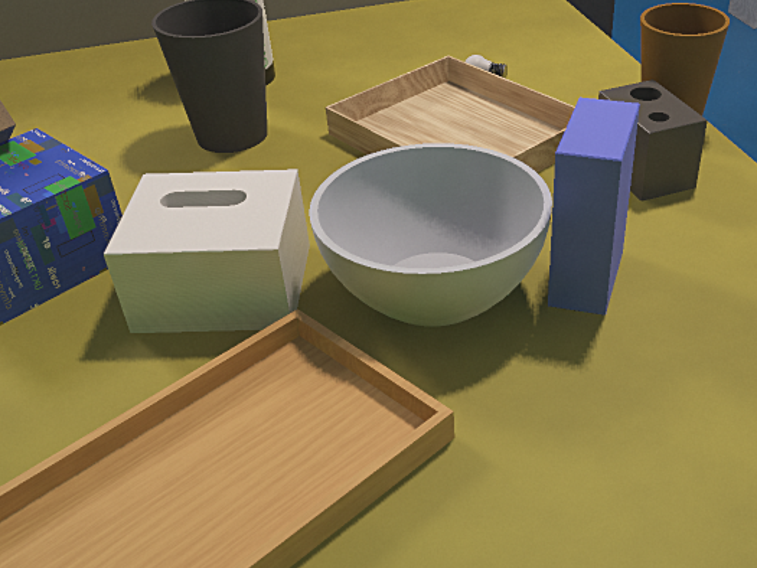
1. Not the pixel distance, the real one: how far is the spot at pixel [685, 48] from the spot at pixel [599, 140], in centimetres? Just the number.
22
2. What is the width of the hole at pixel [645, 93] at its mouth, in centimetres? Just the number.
2
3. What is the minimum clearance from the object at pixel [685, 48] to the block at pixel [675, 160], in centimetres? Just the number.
1
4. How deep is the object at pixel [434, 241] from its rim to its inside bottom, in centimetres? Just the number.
6
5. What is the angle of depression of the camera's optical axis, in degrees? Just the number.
37
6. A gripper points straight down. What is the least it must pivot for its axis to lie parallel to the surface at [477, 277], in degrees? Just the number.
6
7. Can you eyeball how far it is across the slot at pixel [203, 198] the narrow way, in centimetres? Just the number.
2
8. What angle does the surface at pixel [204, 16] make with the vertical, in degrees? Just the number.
7
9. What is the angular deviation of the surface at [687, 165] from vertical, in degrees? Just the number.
0
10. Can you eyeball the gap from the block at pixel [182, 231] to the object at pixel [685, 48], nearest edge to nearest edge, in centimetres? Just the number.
29
